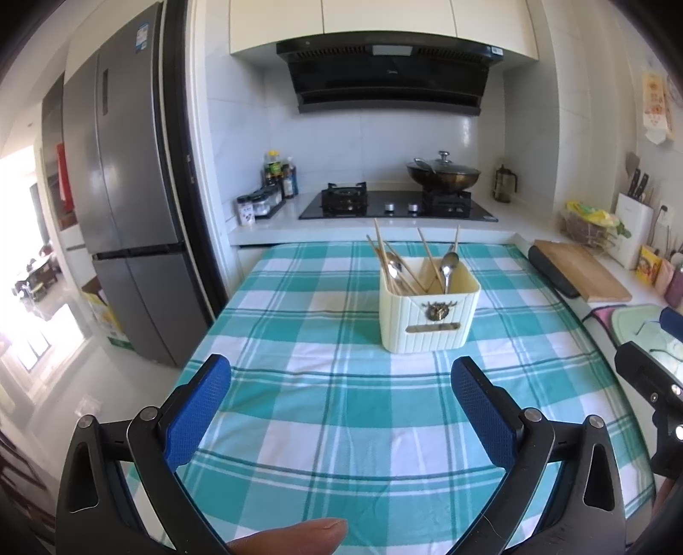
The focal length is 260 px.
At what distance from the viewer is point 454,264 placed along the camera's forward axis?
1.498ft

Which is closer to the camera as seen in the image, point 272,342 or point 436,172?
point 272,342

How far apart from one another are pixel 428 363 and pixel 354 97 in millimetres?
1145

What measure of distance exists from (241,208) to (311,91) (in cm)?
63.8

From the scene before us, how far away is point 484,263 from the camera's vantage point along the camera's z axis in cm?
69.9

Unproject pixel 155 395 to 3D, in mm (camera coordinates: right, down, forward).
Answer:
(-1067, 654, 1156)

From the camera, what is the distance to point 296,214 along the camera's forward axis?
1.00 metres

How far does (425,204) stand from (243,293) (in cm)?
79.0

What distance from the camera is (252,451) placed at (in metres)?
0.30

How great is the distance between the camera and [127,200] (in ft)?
2.56

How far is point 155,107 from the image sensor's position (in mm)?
585

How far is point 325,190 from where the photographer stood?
1.05 m

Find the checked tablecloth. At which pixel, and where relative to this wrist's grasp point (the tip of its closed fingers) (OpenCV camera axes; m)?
(324, 418), offset (-0.021, 0.162, 0.217)

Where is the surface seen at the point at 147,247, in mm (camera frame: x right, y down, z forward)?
(-808, -146, 894)

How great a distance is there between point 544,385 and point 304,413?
41.1cm

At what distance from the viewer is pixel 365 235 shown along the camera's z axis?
2.750ft

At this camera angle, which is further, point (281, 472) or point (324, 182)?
point (324, 182)

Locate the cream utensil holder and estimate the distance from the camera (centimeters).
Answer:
(429, 315), 39.5 centimeters

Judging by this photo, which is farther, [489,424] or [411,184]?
[411,184]
